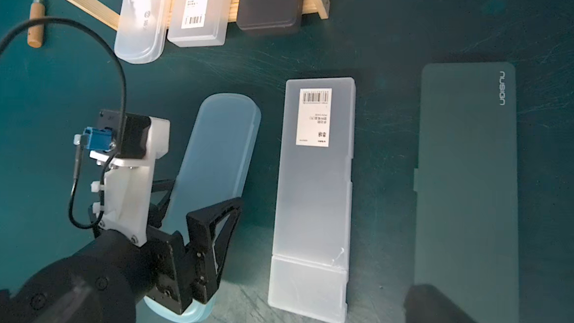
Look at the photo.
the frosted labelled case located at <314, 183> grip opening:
0.071 m
